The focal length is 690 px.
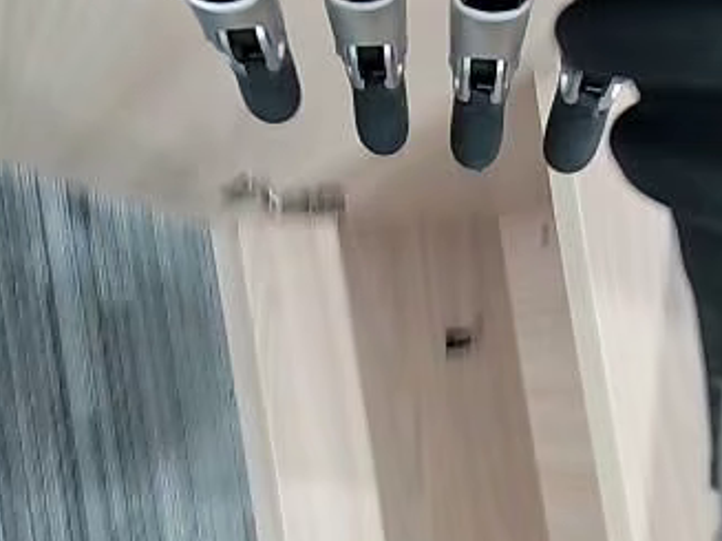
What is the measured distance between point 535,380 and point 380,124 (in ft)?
2.034

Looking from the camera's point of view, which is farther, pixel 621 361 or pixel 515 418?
pixel 515 418

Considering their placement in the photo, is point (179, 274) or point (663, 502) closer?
point (663, 502)

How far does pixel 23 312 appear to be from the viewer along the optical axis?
1.923 feet

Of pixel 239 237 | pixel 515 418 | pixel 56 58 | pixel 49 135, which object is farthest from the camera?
pixel 515 418

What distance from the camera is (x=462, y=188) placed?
59.9 centimetres

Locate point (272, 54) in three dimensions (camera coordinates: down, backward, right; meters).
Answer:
(-0.045, -0.152, -0.018)

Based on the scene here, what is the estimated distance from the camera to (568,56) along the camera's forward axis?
0.221 ft

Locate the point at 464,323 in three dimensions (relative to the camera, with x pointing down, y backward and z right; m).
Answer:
(0.058, -0.745, 0.114)

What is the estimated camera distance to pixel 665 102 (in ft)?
0.197

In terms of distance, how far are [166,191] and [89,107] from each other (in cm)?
14.6

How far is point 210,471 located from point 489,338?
32.4 cm

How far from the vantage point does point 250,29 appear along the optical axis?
0.141 metres

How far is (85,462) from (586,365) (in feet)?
1.479

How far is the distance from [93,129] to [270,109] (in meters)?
0.372

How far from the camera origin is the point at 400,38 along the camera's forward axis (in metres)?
0.151

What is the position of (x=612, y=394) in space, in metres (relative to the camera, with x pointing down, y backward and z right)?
(0.057, -0.309, 0.117)

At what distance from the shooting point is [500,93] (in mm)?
164

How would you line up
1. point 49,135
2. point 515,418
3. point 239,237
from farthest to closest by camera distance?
point 515,418
point 239,237
point 49,135

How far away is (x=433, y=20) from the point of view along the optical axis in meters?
0.325

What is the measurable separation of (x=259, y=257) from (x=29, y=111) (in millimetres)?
216

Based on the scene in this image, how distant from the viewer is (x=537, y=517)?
0.764 metres
